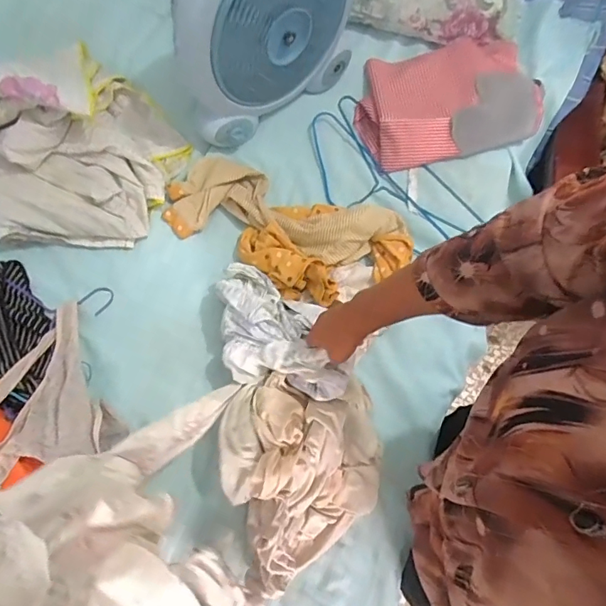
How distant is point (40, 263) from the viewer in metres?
0.80

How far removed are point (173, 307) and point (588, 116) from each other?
3.453ft

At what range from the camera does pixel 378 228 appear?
0.79 metres

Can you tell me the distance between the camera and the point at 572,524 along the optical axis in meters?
0.21

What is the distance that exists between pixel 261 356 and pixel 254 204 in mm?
287

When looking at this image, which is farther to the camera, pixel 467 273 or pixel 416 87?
pixel 416 87

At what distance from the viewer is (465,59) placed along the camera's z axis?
916mm

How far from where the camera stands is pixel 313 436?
65.3cm

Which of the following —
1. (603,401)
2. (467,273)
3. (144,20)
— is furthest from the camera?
(144,20)

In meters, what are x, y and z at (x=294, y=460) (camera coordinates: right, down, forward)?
(-0.012, 0.221, 0.640)

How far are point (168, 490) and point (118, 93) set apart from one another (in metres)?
0.72

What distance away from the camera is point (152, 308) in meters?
0.80

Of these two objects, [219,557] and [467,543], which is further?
[219,557]

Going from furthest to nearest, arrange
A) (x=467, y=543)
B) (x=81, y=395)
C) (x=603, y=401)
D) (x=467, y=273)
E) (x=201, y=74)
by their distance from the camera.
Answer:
(x=201, y=74) → (x=81, y=395) → (x=467, y=273) → (x=467, y=543) → (x=603, y=401)

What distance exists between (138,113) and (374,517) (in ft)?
2.71

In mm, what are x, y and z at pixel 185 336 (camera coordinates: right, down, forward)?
(-209, 60, 810)

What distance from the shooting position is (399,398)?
777 millimetres

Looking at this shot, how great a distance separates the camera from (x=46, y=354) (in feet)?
2.47

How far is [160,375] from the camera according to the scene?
78.7cm

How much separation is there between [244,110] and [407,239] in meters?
0.38

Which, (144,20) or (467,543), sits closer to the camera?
(467,543)

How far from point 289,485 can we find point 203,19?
710 mm

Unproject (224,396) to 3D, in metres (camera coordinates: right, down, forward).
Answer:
(-0.116, 0.138, 0.678)
